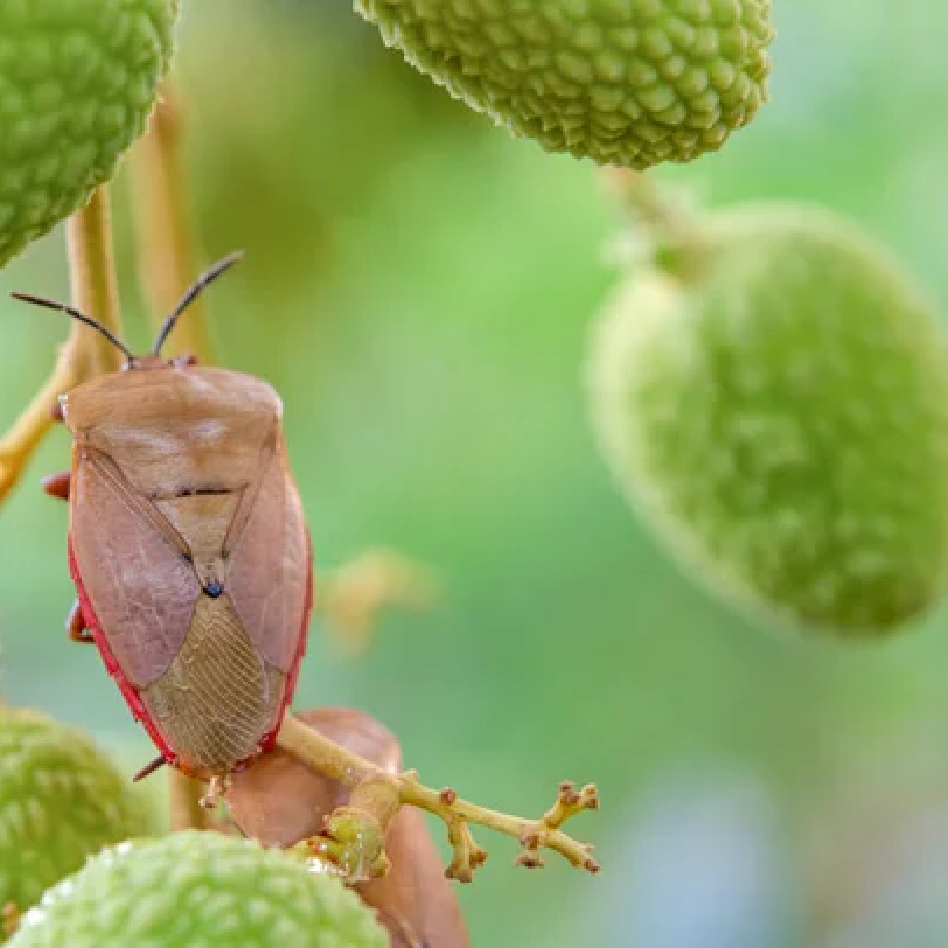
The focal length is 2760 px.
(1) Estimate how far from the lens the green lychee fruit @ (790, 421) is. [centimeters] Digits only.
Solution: 18.7
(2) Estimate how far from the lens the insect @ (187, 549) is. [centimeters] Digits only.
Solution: 14.0
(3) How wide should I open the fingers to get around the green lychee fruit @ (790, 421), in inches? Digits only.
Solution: 0.9
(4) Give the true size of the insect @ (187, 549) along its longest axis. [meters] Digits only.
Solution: 0.024
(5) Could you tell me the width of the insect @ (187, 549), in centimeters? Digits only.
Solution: 1.2
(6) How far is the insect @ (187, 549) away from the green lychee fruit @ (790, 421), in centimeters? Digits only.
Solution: 6.1
